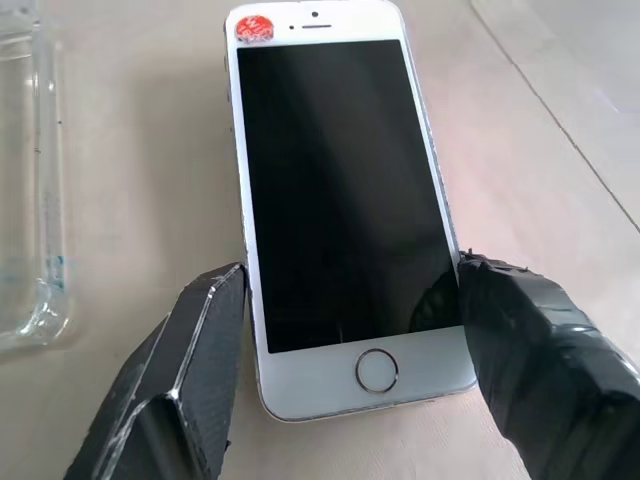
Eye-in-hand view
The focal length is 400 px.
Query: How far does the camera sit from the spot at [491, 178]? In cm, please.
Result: 13.6
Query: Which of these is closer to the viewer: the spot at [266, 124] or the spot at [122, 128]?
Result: spot at [266, 124]
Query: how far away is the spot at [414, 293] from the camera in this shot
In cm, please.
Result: 10.0
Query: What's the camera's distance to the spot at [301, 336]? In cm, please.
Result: 9.6
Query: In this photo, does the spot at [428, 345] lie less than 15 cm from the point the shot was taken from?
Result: yes
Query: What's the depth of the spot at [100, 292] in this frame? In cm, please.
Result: 11.2
